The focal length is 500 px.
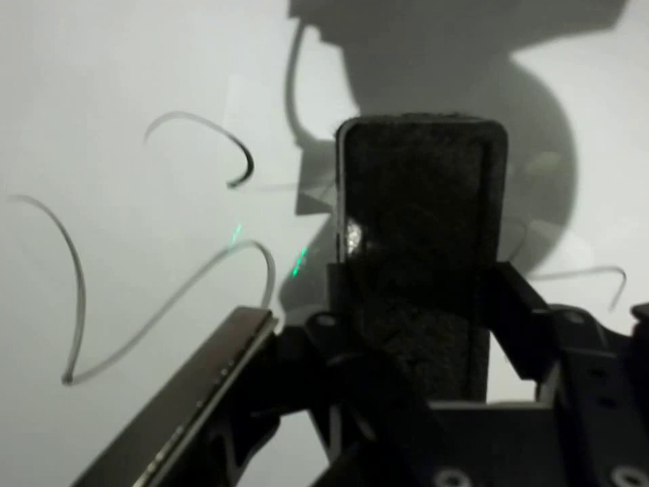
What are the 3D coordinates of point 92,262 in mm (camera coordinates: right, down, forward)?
(-156, 13, 337)

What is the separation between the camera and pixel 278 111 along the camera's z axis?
1.076 feet

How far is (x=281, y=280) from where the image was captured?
0.340 meters

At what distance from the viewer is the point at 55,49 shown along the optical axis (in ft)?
1.065

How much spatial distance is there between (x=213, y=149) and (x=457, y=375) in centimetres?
22.9

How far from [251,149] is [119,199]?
0.094m

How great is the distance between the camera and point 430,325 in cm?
15.9

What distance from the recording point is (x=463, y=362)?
0.530ft

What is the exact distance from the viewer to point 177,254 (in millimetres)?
336

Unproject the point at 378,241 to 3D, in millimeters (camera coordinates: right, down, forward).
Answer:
(17, -1, 153)

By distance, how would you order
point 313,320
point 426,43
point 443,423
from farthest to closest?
point 426,43 → point 313,320 → point 443,423

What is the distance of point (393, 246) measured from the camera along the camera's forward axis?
154mm

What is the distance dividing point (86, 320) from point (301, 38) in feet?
0.788

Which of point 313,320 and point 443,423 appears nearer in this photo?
point 443,423

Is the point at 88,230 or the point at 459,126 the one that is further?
the point at 88,230

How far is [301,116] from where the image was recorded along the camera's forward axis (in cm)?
32.8

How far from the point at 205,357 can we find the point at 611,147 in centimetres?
31.4

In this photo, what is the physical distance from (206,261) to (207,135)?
0.084 metres

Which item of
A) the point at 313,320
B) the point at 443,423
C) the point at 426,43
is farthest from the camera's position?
the point at 426,43

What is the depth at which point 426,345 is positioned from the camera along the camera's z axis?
160 millimetres

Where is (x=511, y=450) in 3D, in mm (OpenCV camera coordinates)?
(32, 36, 85)

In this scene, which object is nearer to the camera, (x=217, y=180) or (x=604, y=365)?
(x=604, y=365)

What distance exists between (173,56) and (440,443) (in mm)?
316
